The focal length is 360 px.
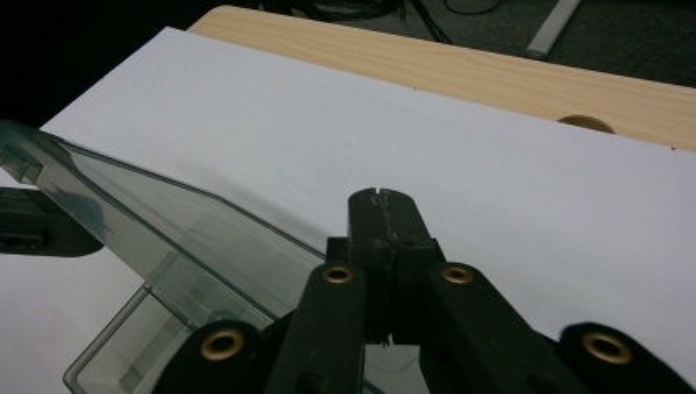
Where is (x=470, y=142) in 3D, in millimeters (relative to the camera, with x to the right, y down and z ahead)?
(101, -45, 293)

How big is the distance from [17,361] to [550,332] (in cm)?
37.8

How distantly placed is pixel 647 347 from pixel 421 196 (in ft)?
0.520

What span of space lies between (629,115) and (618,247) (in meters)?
0.145

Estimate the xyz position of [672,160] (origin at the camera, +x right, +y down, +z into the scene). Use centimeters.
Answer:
(22.6, -2.5, 24.7)

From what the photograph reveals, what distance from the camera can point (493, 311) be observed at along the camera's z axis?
0.193ft

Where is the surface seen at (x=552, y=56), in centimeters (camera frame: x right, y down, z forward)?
(69.6, -47.5, 120.2)

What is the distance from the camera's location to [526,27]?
1.306 m

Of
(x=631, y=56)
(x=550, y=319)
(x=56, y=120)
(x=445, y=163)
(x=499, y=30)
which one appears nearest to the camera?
(x=550, y=319)

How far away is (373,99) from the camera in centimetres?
34.5

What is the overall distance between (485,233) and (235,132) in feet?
0.835

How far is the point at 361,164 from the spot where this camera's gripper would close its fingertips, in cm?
19.5

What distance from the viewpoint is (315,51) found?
0.445m

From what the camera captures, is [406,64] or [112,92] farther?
[112,92]

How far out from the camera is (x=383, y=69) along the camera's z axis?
0.399 m

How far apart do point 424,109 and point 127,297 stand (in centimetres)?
29.5

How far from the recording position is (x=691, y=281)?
0.206 metres

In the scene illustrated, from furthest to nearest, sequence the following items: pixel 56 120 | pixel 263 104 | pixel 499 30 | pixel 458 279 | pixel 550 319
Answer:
pixel 499 30 > pixel 56 120 > pixel 263 104 > pixel 550 319 > pixel 458 279

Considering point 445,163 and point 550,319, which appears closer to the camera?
point 550,319

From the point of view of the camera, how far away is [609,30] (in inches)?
47.82

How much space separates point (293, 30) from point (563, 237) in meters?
0.414

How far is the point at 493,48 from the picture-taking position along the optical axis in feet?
4.212

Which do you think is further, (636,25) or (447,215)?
(636,25)

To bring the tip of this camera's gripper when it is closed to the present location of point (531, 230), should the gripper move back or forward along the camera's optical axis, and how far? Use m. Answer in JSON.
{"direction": "forward", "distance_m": 0.130}

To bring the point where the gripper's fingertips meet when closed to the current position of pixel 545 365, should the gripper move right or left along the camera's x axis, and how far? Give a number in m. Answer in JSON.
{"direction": "right", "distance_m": 0.018}

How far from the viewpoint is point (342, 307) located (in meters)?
0.061

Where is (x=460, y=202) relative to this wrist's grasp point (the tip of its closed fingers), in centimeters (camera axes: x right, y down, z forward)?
(7.5, -0.2, 15.3)
